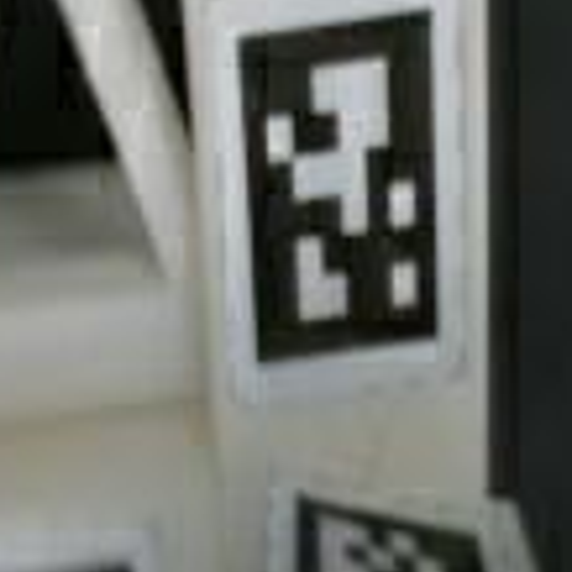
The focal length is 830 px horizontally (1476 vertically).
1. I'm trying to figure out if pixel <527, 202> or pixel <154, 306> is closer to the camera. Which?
pixel <154, 306>
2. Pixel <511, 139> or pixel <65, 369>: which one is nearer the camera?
pixel <65, 369>
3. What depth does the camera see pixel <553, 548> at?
about 20.4 centimeters
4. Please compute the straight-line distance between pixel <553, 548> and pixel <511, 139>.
about 6.1 centimeters
